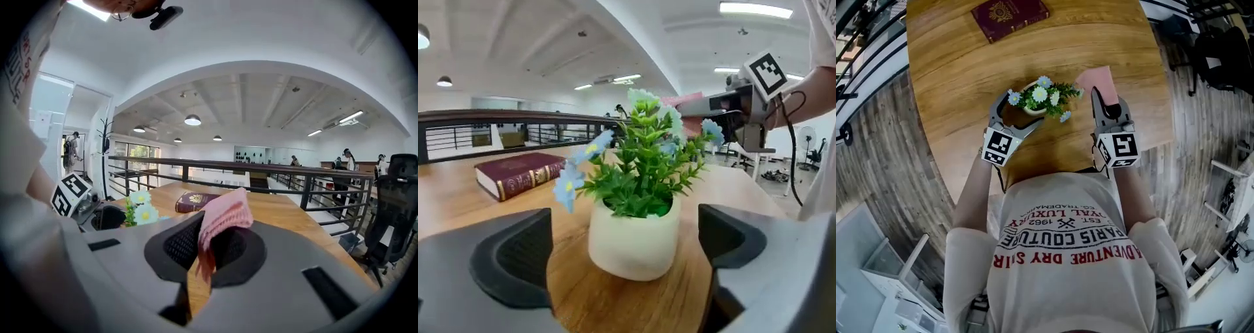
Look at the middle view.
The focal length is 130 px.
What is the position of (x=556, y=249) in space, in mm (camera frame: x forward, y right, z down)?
(146, -87, 108)

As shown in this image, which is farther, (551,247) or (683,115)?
(683,115)

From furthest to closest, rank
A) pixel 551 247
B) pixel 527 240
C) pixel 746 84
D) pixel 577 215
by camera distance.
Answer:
pixel 577 215, pixel 746 84, pixel 551 247, pixel 527 240

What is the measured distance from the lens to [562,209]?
0.228 meters

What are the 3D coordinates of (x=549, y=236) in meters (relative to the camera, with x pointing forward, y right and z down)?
(0.094, -0.061, 0.058)

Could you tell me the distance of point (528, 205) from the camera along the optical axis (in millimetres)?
218

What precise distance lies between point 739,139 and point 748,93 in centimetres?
7.4

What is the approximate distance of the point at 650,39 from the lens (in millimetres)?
1598

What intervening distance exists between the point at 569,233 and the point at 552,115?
33.31 inches

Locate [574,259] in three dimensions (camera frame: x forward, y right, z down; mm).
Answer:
(139, -61, 112)

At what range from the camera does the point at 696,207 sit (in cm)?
24.0

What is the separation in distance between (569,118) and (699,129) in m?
0.918

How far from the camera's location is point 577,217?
21.4cm

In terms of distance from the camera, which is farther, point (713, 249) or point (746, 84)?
point (746, 84)

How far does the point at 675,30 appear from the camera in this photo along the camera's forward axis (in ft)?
6.498

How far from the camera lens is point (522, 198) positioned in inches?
9.19

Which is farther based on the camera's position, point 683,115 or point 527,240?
point 683,115

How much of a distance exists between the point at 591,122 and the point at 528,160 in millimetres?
847

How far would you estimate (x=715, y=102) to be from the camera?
0.539 feet

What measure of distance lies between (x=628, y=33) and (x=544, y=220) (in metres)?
1.926

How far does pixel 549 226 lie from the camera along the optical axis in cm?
9.6

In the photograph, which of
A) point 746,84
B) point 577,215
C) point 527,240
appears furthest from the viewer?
point 577,215

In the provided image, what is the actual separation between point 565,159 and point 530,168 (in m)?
0.123
